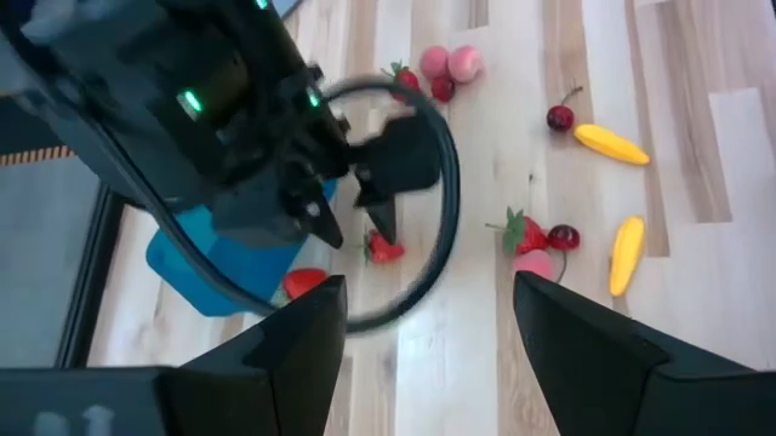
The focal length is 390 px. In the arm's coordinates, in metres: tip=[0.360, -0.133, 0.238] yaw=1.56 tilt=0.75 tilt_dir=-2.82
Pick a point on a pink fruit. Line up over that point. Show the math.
Pink fruit: at (464, 62)
Going straight down, the gripper lands at: (491, 340)
Gap right in the image ≈ 0.000 m
Gap up in the image ≈ 0.258 m
Image right, in the arm's axes = (cos(yaw), sin(yaw)) = (cos(1.56), sin(1.56)) = (0.011, 1.000)
Image up, in the arm's axes = (-sin(yaw), cos(yaw)) = (-1.000, 0.011)
Move = gap right × image right + gap up × image up = 0.000 × (0.011, 1.000) + 0.258 × (-1.000, 0.011) = (-0.258, 0.003) m
New position = tip + move = (0.360, -0.133) + (-0.258, 0.003) = (0.102, -0.130) m
Distance to move = √((-0.258)² + 0.003²) = 0.258 m
Already lined up (within 0.02 m)? 0.258 ≥ 0.02, so no
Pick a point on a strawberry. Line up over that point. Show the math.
Strawberry: at (389, 254)
Going straight down, the gripper lands at: (491, 340)
Gap right in the image ≈ -0.085 m
Gap up in the image ≈ 0.077 m
Image right, in the arm's axes = (cos(yaw), sin(yaw)) = (cos(1.56), sin(1.56)) = (0.011, 1.000)
Image up, in the arm's axes = (-sin(yaw), cos(yaw)) = (-1.000, 0.011)
Move = gap right × image right + gap up × image up = -0.085 × (0.011, 1.000) + 0.077 × (-1.000, 0.011) = (-0.078, -0.084) m
New position = tip + move = (0.360, -0.133) + (-0.078, -0.084) = (0.282, -0.217) m
Distance to move = √((-0.078)² + (-0.084)²) = 0.115 m
Already lined up (within 0.02 m)? 0.115 ≥ 0.02, so no
